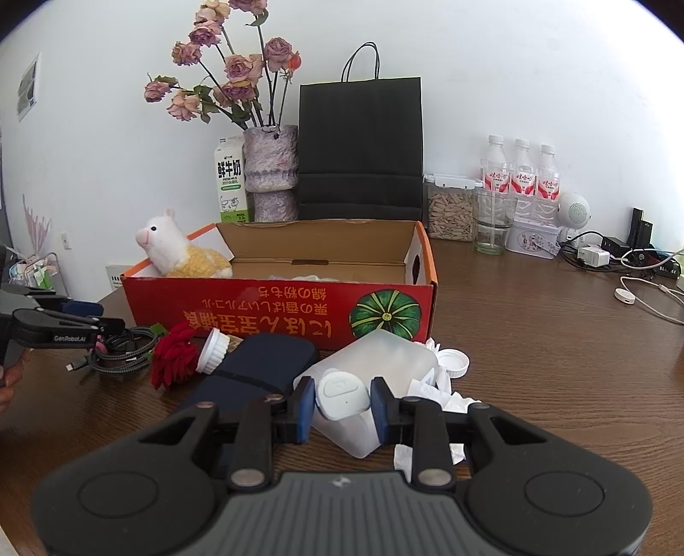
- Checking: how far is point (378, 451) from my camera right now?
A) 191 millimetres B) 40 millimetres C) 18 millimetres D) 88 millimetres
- A
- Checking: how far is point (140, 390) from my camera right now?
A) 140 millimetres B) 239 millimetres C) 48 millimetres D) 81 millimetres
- B
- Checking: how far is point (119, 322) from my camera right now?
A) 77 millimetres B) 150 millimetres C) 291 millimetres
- C
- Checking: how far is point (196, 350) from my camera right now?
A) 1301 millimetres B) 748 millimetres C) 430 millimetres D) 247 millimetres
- D
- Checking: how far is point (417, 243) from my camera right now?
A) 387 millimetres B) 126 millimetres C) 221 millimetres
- A
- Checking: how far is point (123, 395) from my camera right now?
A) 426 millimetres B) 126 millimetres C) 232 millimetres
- C
